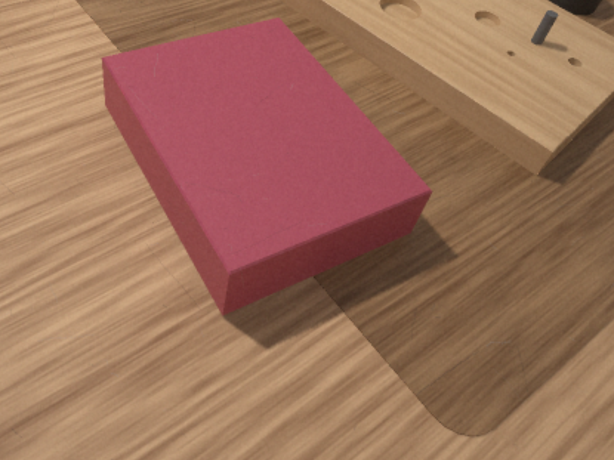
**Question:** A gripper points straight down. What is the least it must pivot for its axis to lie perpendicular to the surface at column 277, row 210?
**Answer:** 0 deg

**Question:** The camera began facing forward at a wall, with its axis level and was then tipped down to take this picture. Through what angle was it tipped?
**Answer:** 52 deg

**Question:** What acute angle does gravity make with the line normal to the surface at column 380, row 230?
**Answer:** 90 deg

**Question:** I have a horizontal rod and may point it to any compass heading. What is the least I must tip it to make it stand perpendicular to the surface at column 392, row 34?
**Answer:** 89 deg

